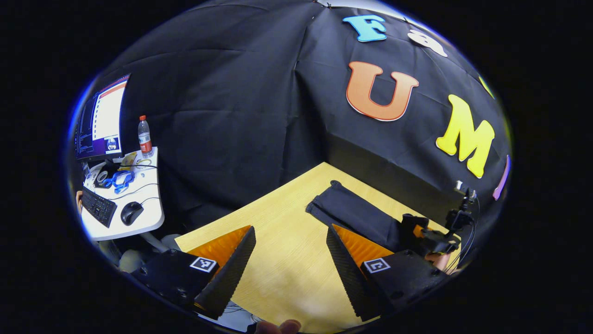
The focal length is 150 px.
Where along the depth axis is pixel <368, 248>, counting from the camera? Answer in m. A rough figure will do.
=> 0.09
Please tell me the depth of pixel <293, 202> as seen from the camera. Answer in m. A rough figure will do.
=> 0.46
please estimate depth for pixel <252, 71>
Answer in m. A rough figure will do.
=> 0.50
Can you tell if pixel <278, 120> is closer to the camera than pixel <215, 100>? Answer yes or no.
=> no
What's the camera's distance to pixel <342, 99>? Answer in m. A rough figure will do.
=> 0.55
